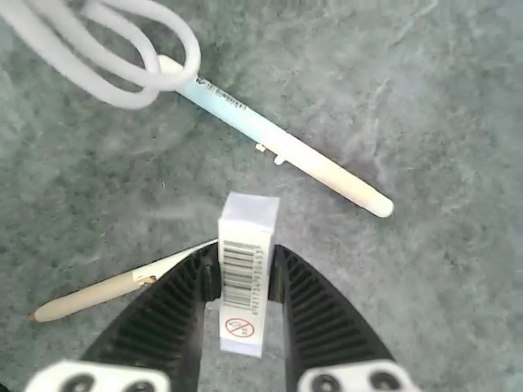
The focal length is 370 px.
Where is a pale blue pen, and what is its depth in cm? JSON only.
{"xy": [271, 138], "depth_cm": 18.9}
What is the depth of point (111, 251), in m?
0.209
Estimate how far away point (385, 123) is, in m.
0.196
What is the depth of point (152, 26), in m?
0.181
